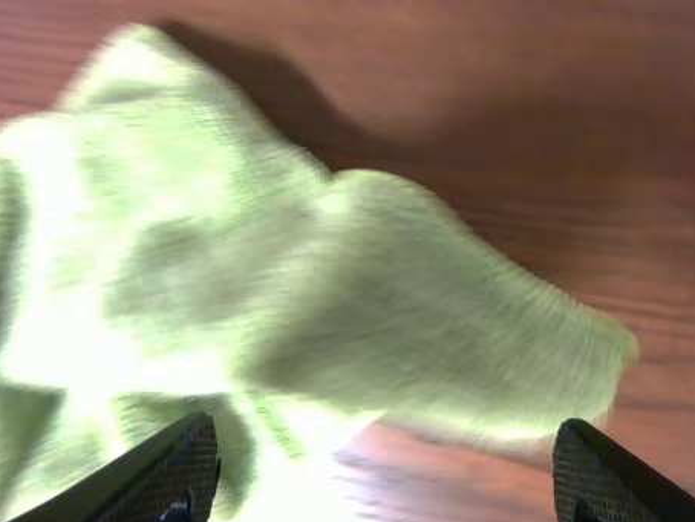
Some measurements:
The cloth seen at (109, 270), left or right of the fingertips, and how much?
Left: 10.7cm.

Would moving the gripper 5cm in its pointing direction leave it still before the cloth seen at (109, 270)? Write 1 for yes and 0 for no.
1

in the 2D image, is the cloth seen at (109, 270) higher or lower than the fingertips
Higher.

